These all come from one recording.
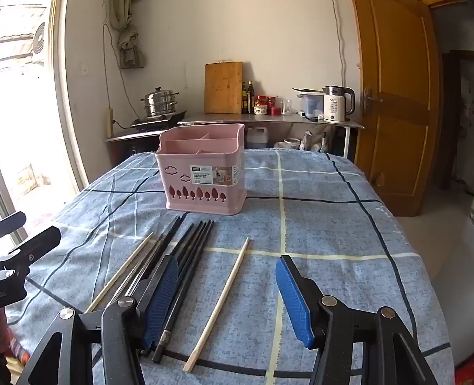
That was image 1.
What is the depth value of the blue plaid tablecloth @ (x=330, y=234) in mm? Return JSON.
{"value_mm": 291}

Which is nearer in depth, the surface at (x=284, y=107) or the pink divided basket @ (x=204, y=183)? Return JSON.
{"value": "pink divided basket @ (x=204, y=183)"}

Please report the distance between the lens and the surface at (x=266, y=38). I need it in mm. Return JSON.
{"value_mm": 1351}

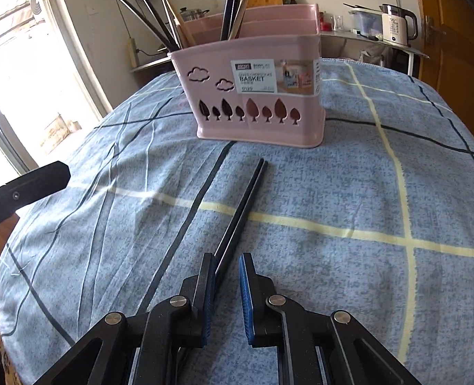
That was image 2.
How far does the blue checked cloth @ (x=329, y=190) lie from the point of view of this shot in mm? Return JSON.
{"value_mm": 156}

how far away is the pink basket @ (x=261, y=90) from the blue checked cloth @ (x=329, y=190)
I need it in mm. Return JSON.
{"value_mm": 105}

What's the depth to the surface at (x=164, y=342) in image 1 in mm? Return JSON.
{"value_mm": 161}

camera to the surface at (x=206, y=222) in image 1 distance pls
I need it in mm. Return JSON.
{"value_mm": 343}

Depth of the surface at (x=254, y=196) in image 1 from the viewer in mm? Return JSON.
{"value_mm": 414}

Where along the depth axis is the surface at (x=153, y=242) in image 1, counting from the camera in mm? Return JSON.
{"value_mm": 302}

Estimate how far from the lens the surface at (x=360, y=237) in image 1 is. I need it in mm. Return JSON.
{"value_mm": 281}

